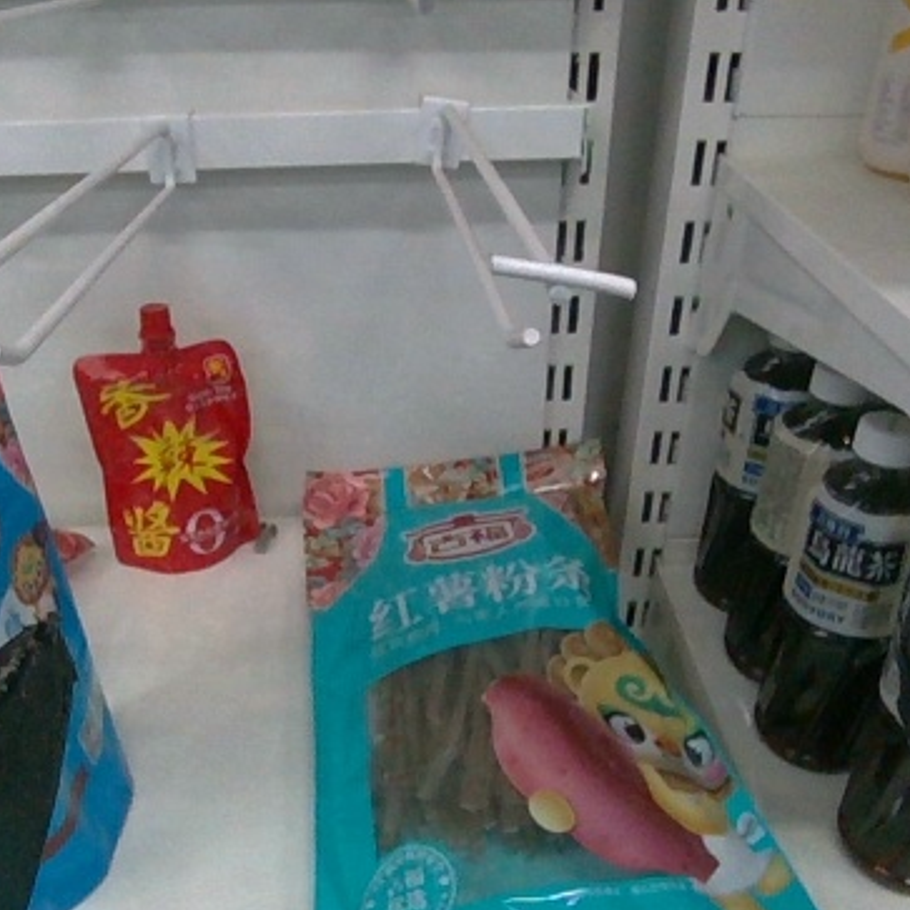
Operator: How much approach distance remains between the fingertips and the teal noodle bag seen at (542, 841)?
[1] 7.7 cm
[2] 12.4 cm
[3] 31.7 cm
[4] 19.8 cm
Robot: [4] 19.8 cm
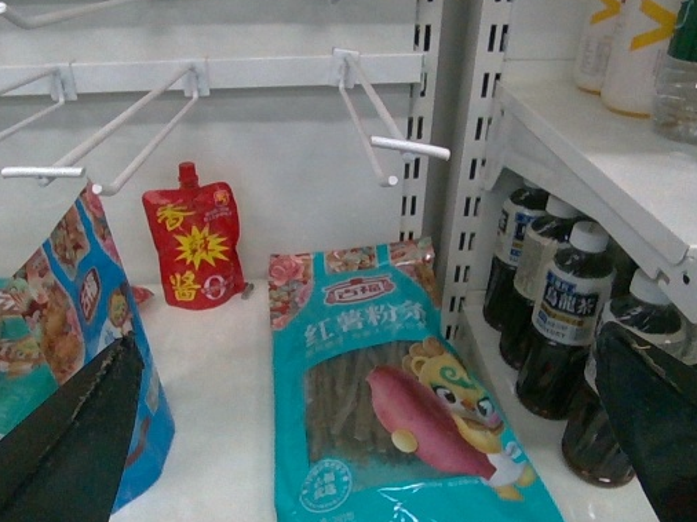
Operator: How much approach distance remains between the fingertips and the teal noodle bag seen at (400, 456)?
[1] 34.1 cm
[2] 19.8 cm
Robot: [2] 19.8 cm
